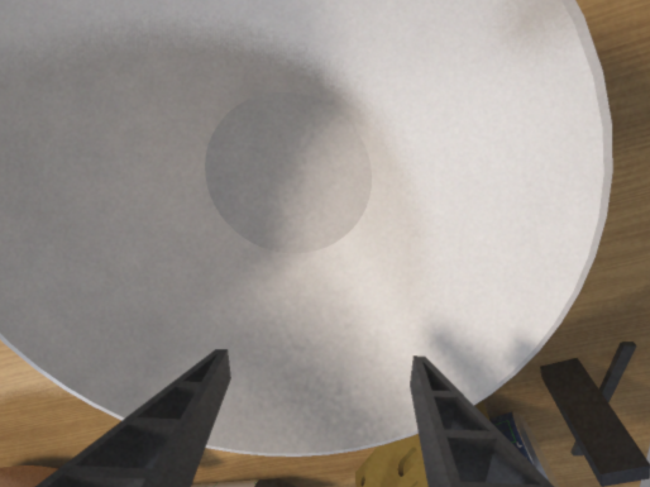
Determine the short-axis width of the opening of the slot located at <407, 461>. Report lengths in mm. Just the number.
15
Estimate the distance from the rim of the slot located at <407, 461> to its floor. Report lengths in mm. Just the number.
5
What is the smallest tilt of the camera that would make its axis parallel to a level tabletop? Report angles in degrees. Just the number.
61
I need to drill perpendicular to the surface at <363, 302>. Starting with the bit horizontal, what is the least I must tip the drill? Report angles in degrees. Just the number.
41
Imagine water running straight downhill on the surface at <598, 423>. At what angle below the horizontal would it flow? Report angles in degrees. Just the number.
90
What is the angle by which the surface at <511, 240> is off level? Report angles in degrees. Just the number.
54
